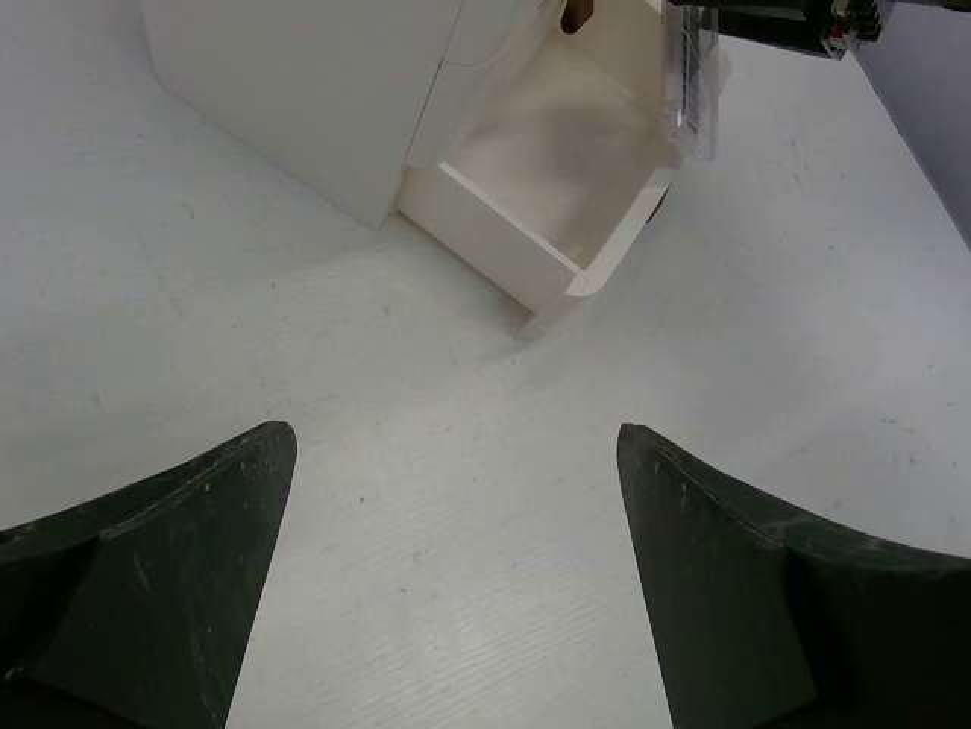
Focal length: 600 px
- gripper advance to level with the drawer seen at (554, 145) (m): 0.348
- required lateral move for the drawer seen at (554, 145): right
